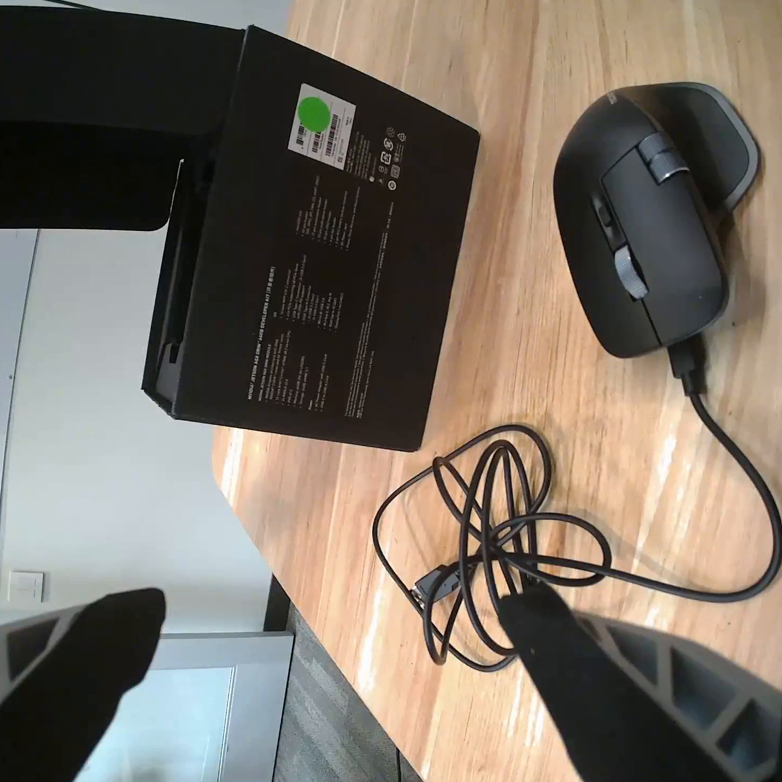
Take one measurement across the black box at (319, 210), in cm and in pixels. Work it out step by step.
True size ≈ 20.7 cm
Endpoints: (276, 432), (347, 66)
Size in the image = √((347 − 276)² + (432 − 66)²) = 373 px
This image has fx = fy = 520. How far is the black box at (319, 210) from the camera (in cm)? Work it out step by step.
Depth = focal length × true size ÷ size in the image = 520 × 20.7 ÷ 373 = 28.9 cm
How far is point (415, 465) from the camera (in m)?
0.334
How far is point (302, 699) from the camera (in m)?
2.179
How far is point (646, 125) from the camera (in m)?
0.157
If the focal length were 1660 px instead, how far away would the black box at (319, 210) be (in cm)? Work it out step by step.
Depth = focal length × true size ÷ size in the image = 1660 × 20.7 ÷ 373 = 92.1 cm
